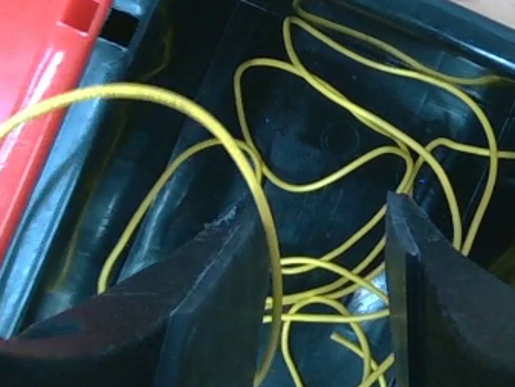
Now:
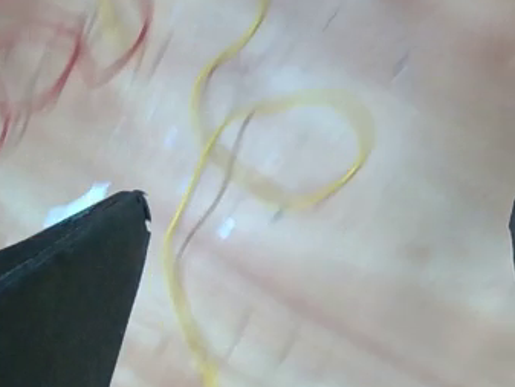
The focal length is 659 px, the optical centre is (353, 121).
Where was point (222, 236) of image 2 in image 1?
out of view
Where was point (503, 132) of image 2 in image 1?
out of view
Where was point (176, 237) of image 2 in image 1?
out of view
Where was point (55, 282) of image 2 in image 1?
on the gripper
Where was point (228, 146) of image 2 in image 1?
out of view
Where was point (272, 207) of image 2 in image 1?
out of view
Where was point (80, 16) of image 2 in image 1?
out of view
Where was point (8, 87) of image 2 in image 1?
out of view
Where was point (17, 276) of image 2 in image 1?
on the gripper
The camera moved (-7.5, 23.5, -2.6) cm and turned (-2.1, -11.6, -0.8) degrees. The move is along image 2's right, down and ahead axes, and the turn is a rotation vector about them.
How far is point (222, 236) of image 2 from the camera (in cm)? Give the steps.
In image 1: out of view, so can't triangulate
Estimated depth: about 28.8 cm
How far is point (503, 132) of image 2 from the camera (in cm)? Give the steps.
In image 1: out of view, so can't triangulate
Estimated depth: about 26.6 cm
